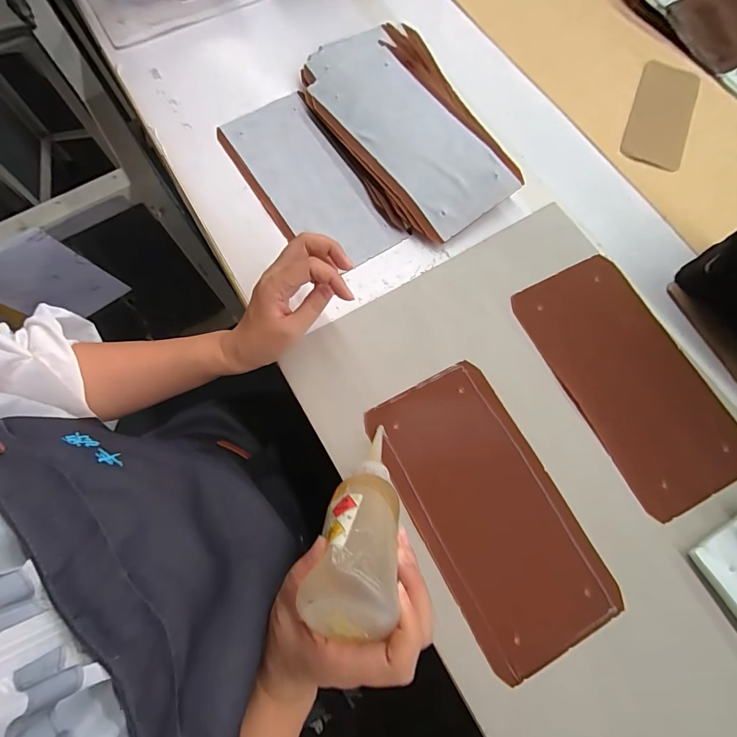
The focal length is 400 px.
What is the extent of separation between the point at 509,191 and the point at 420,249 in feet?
0.38

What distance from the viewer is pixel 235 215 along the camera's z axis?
45.4 cm

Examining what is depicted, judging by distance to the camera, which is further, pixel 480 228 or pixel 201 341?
pixel 480 228

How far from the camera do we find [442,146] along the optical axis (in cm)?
44.3

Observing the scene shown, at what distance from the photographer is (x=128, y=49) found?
50.8 centimetres

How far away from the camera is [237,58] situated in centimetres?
51.5

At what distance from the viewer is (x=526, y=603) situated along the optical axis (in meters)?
0.34

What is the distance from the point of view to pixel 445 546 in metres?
0.36

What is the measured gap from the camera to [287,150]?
0.48 meters

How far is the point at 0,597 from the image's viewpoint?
16.9 centimetres

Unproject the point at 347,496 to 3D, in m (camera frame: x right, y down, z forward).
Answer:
(-0.014, 0.090, 0.280)

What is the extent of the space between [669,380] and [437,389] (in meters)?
0.23

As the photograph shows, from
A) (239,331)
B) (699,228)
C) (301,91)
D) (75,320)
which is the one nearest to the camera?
(239,331)

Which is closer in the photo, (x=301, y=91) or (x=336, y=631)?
(x=336, y=631)

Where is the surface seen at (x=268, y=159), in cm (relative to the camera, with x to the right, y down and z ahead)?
(-11.9, -24.9, 47.7)

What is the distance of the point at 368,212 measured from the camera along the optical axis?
0.46 metres

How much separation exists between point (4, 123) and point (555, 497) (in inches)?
65.77

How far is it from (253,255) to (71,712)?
15.80 inches

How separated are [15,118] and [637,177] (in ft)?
5.12

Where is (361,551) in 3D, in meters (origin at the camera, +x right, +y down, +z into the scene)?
(-0.004, 0.110, 0.241)

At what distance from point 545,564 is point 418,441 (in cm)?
15.2

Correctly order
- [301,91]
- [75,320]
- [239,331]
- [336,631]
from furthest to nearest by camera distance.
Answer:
[301,91] > [75,320] > [239,331] > [336,631]
